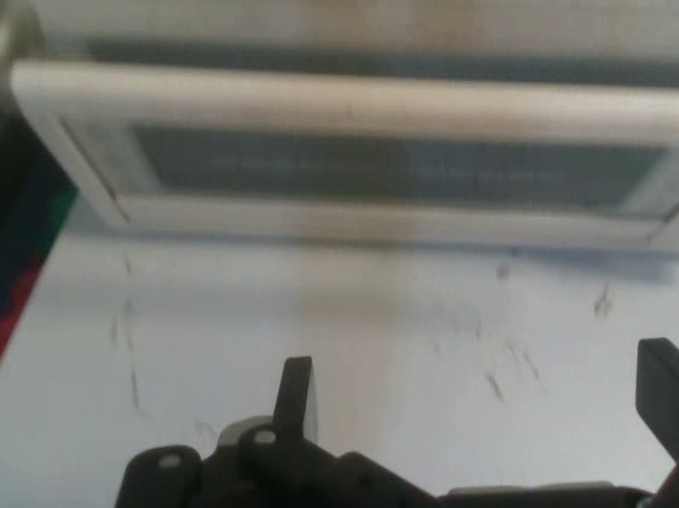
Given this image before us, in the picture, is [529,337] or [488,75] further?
[529,337]

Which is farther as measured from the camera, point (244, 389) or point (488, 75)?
point (244, 389)

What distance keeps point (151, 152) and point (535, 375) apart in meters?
0.32

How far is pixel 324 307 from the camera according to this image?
571 millimetres

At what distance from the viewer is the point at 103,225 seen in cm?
59.0

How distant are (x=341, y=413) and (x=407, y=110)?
0.30 m

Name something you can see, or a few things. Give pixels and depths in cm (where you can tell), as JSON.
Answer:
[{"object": "handle", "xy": [363, 104], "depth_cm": 29.8}, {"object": "glass door", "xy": [399, 170]}]

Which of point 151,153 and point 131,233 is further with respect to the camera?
point 131,233

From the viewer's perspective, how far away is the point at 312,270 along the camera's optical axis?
0.58 meters

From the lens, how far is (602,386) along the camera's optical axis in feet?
1.81

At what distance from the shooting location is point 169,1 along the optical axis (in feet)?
1.03

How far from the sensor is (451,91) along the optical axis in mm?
299

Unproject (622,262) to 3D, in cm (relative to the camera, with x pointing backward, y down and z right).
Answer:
(-58.9, 0.7, 22.6)

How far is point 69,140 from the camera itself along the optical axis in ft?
1.40

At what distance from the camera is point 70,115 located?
0.31 metres

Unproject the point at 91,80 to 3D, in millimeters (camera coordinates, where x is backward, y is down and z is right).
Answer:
(-295, -70, -100)

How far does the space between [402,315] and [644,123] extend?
11.77 inches

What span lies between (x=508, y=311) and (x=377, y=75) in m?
0.28
